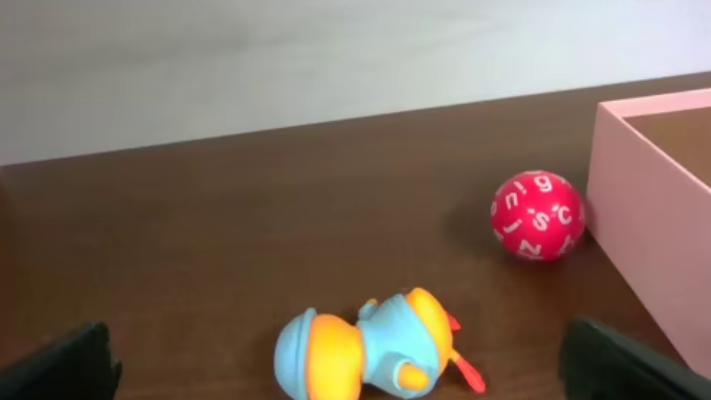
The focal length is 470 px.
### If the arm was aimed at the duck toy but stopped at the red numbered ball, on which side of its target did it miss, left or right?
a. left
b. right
b

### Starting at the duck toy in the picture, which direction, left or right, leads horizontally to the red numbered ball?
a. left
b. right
b

